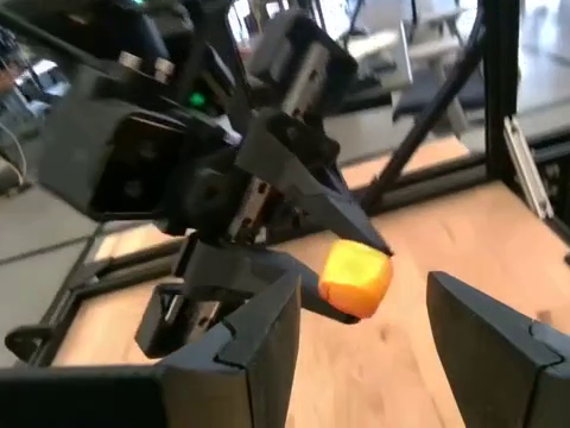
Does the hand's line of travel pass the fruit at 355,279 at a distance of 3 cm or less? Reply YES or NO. YES.
